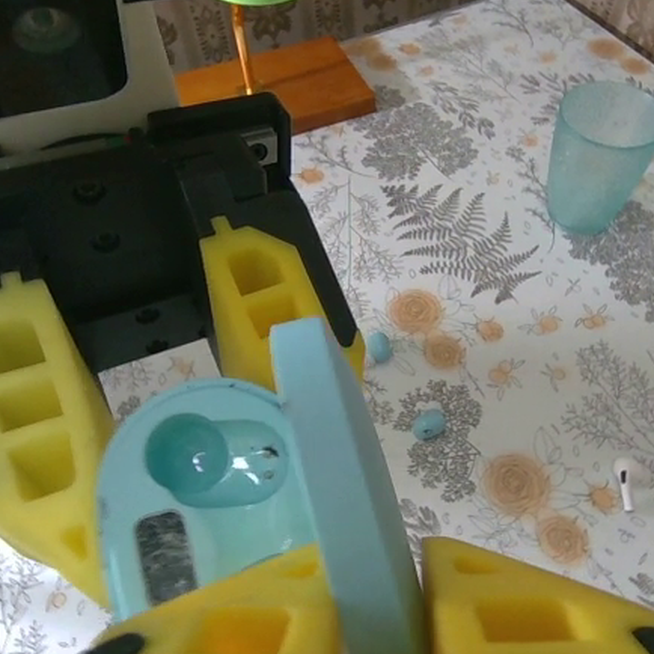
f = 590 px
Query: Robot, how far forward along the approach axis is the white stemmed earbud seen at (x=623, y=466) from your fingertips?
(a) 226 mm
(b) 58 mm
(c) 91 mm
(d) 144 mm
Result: (a)
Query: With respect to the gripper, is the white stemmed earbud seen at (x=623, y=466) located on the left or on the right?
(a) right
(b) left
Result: (a)
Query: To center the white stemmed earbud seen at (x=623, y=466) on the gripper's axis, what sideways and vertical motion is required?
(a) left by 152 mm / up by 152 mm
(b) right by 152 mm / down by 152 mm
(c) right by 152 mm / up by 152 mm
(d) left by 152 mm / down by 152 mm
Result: (b)
